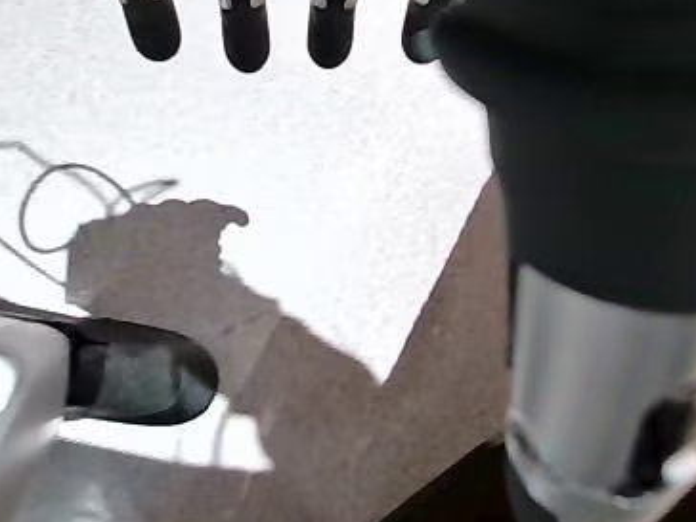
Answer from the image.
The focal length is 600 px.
Who's closer to the camera, the point at (x=631, y=100) or the point at (x=243, y=264)? point at (x=631, y=100)
The point at (x=339, y=134) is how far from the camera (millimetres)? A rough figure will do. Number only. 539
depth of the point at (x=402, y=98)
Give it in millimetres. A rough figure will do. Number only. 565
Say which is more distant from the camera: the point at (x=362, y=429) or the point at (x=12, y=278). point at (x=362, y=429)
what depth is the point at (x=228, y=155) at
Give it in millimetres. A rough figure will do. Number only. 503
what is distance between the point at (x=12, y=278) and the point at (x=362, y=429)
Give it in millimetres. A rough figure will do. Number only. 310
